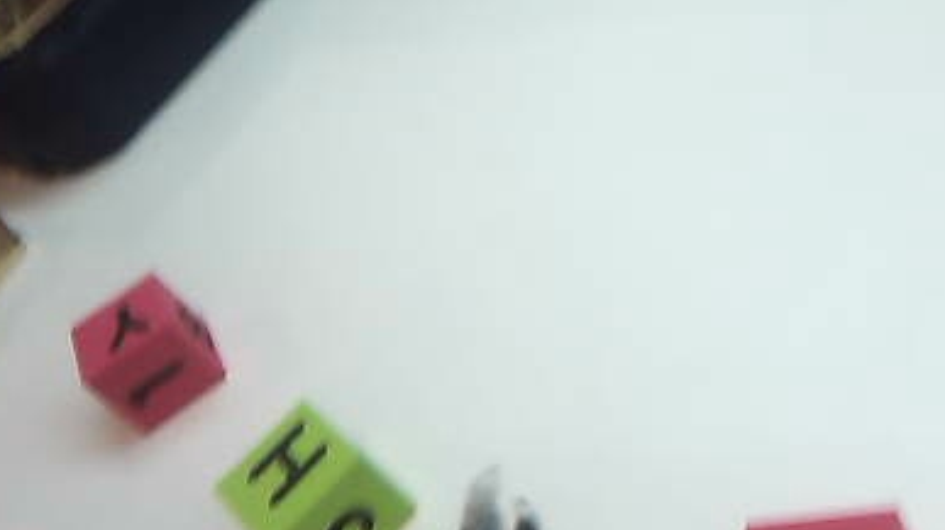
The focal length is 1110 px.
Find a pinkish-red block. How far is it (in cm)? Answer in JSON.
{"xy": [145, 350], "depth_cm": 55.7}
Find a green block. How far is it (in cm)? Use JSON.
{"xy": [318, 504], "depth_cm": 44.4}
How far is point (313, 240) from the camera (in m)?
0.65
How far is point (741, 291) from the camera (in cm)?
50.1
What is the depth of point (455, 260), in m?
0.59
